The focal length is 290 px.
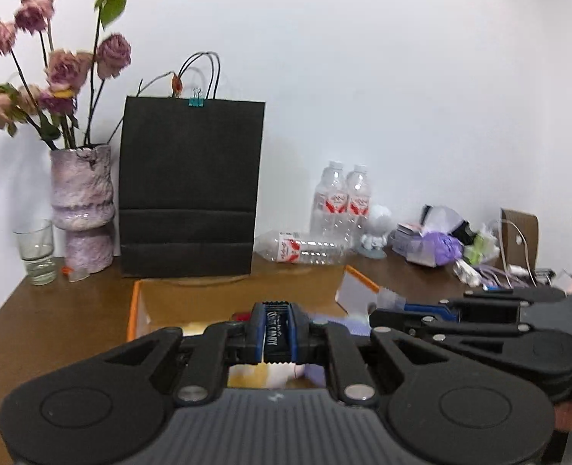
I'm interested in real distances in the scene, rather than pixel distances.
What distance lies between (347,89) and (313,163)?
21.3cm

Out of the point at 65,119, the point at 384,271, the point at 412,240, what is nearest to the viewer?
the point at 65,119

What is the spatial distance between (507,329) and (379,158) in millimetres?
682

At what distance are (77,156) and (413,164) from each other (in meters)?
0.837

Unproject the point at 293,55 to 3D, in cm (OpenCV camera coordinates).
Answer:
(1.9, -40.8, 57.0)

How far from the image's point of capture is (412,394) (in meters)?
0.055

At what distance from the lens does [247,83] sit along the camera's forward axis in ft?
1.845

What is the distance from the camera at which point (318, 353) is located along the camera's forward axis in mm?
95

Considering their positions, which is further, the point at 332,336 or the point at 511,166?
the point at 511,166

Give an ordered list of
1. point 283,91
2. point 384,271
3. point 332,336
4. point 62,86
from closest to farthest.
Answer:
point 332,336 < point 62,86 < point 283,91 < point 384,271

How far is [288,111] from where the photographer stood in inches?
24.13

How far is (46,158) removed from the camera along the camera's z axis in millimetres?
451

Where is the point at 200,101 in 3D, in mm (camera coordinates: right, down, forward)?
(-150, -234, 454)

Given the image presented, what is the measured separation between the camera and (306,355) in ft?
0.313

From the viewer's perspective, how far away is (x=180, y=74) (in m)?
0.497

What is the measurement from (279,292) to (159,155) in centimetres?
31.0

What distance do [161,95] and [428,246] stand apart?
27.57 inches

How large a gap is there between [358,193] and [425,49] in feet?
1.741

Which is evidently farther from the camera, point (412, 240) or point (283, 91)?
point (412, 240)

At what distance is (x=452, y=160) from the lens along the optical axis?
830mm

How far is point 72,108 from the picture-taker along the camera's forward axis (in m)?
0.319

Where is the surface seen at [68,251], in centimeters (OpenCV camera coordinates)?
(-42.6, 3.3, 44.1)

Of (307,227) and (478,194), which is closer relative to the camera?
(307,227)
